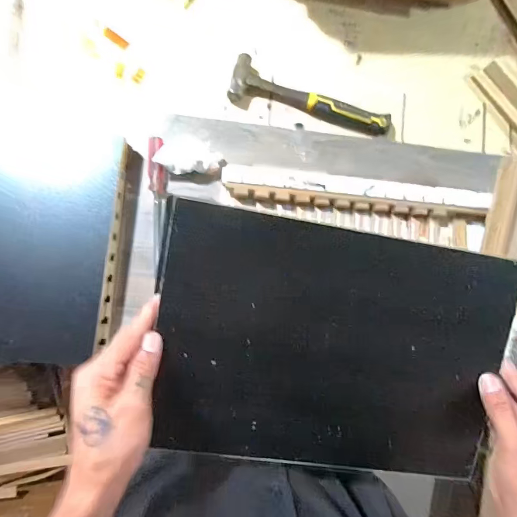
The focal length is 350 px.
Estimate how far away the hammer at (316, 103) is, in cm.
58.0
